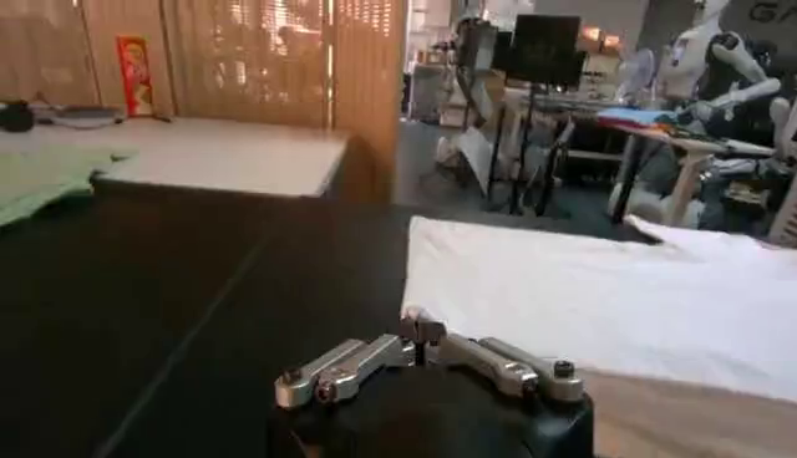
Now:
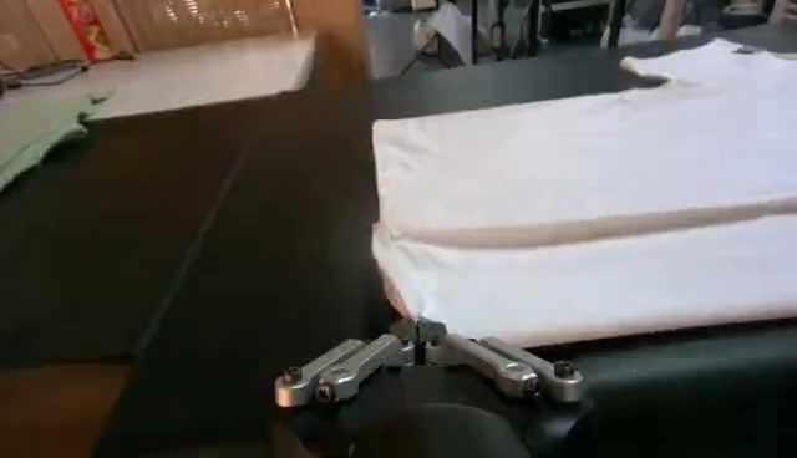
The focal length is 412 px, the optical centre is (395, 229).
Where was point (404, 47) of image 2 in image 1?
[425, 156]
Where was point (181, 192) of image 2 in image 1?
[163, 296]
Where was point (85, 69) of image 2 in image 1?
[120, 121]
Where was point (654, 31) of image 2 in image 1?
[664, 199]
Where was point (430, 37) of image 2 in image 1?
[451, 154]
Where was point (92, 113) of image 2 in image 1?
[107, 172]
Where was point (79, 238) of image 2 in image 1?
[22, 332]
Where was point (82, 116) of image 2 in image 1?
[95, 173]
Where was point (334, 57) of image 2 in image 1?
[361, 162]
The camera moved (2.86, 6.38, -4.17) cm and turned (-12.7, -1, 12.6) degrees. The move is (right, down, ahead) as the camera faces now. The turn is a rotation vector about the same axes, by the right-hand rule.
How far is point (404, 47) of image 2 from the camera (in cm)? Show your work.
Match in image 1: (425, 156)
Lens distortion: small
With the camera's turn undone = (425, 156) rotated by (12.7, 1, -12.6) degrees = (406, 51)
Parallax in y = 51 - 47 = 4 px, too small to triangulate
Estimated depth ~ 425.3 cm
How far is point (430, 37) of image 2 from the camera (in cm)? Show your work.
Match in image 1: (451, 154)
Lens distortion: small
With the camera's turn undone = (451, 154) rotated by (12.7, 1, -12.6) degrees = (433, 42)
Parallax in y = 42 - 37 = 5 px, too small to triangulate
Estimated depth ~ 362.7 cm
